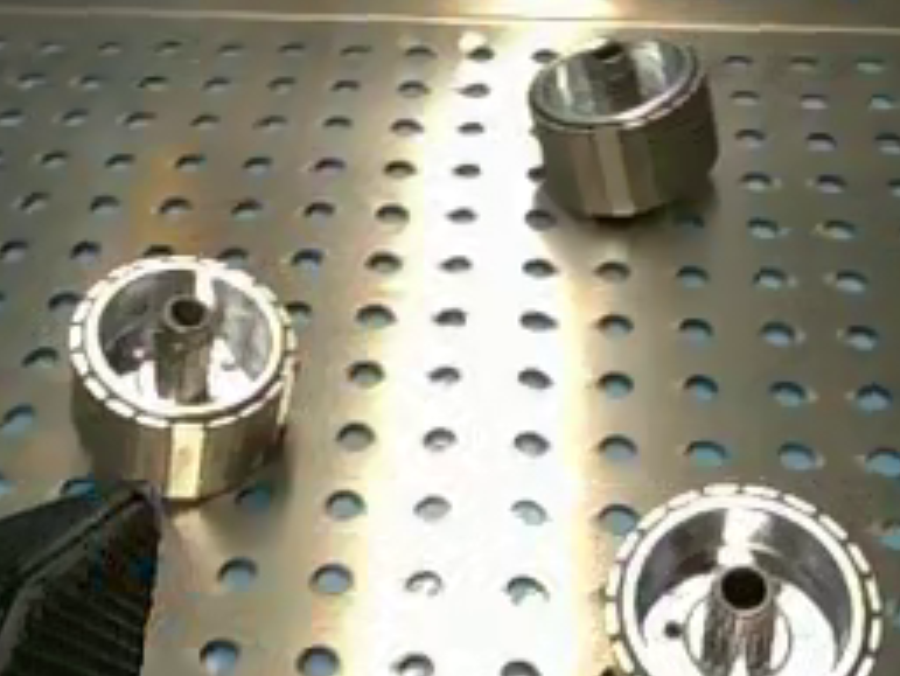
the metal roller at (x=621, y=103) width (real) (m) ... 0.033
